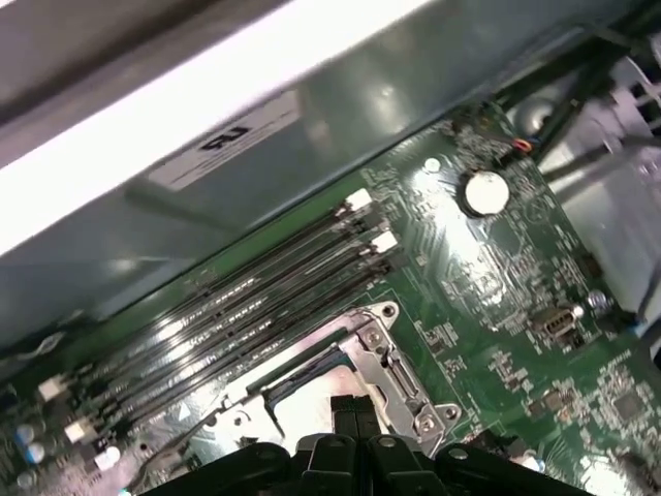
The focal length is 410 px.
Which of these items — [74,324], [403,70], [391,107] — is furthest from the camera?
[74,324]

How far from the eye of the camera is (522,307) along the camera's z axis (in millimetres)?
191

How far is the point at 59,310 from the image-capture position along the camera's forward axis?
13.4 centimetres

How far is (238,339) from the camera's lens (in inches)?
7.22

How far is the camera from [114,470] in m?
0.18

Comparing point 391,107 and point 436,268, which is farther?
point 436,268

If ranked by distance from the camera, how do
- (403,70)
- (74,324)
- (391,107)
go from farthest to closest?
(74,324) > (391,107) > (403,70)

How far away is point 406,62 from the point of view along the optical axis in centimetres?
9.5

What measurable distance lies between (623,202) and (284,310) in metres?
0.18

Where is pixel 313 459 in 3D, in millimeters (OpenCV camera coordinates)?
(-4, 50, 98)

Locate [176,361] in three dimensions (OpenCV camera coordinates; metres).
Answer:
(-0.068, 0.049, 0.182)

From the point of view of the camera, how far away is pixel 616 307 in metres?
0.19

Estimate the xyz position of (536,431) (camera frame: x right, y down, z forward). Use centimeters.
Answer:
(9.8, 8.4, 19.1)

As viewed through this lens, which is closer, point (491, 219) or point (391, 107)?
point (391, 107)

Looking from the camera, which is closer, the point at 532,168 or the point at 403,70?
the point at 403,70

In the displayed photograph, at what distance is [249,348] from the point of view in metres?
0.18

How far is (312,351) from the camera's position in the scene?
0.18m

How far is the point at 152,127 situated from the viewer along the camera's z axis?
6.4 centimetres

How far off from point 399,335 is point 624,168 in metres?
0.15

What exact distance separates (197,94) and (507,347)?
178mm

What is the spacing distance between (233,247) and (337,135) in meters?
0.08

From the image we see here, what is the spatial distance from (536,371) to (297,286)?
11.9cm

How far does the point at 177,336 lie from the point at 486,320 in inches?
5.58
